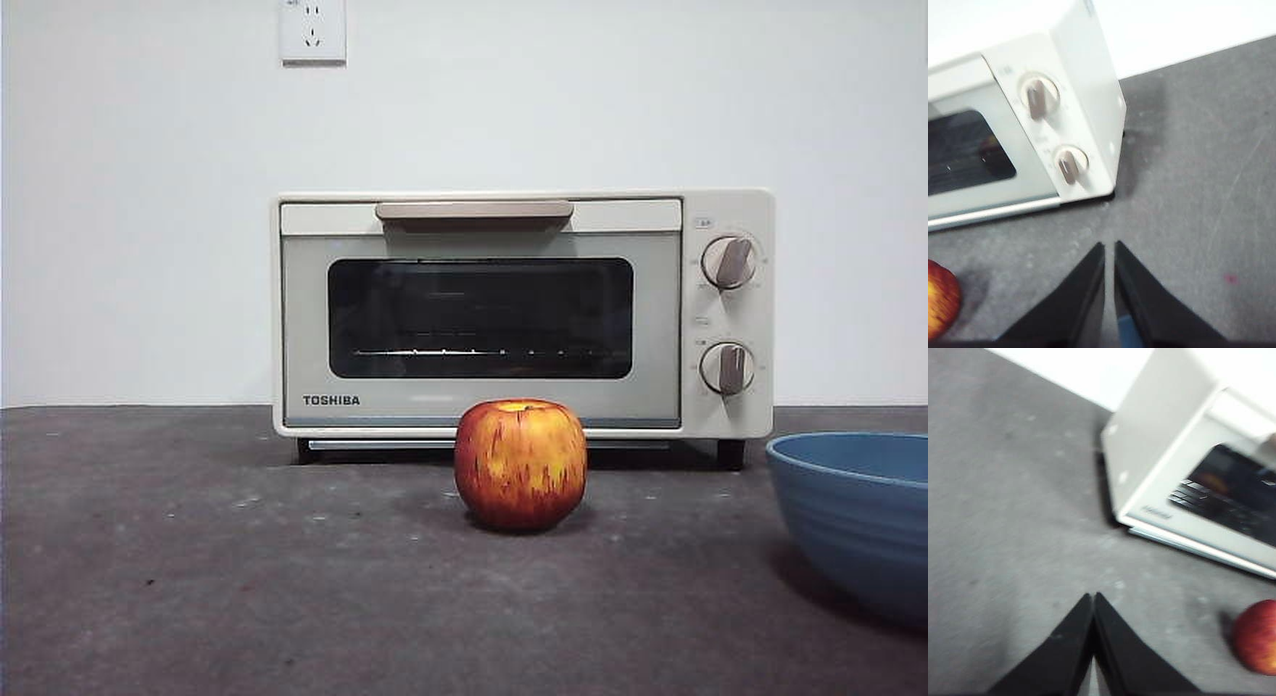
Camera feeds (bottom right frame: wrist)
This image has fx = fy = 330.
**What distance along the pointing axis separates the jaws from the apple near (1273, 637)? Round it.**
17 cm

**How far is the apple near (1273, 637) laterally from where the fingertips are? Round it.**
right by 18 cm

